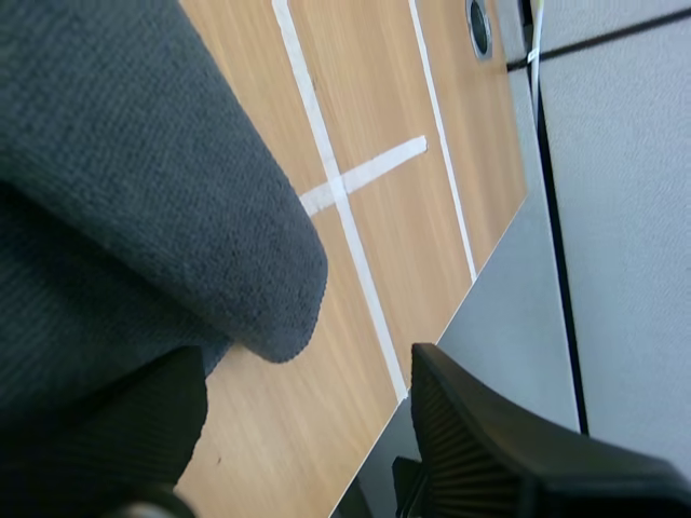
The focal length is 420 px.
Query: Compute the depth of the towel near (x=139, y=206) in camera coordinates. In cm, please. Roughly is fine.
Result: 10 centimetres
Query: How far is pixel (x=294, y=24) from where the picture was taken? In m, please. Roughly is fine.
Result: 0.21 metres
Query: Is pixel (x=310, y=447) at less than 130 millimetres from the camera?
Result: No
